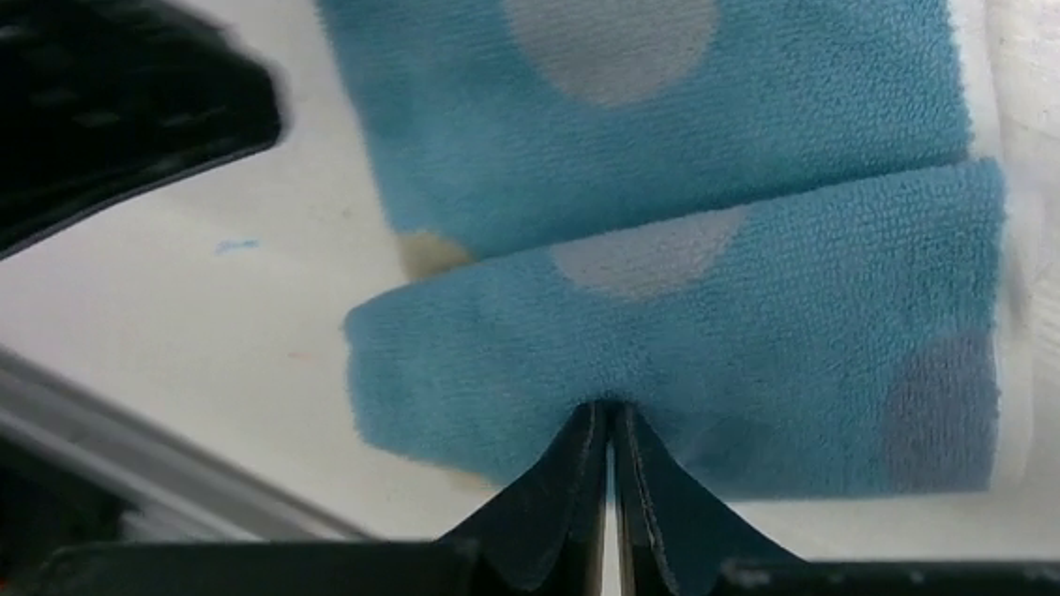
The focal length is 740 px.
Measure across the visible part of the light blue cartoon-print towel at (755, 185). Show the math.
Physical span ≈ 14.2 cm
Opposite edges: (378, 185), (1012, 185)
Span in the image = 1012 - 378 = 634 px
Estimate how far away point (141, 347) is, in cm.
24.0
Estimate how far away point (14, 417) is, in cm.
27.0
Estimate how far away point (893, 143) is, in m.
0.14
